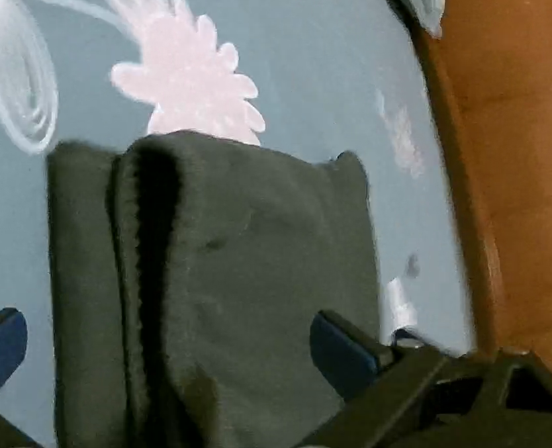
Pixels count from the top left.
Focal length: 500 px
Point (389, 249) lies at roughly five hundred fifty-seven millimetres from the camera.
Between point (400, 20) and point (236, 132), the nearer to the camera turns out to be point (236, 132).
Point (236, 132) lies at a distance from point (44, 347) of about one hundred eighty-nine millimetres.
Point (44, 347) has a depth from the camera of one hundred fifty-seven millimetres.
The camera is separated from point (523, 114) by one thousand seventeen millimetres.
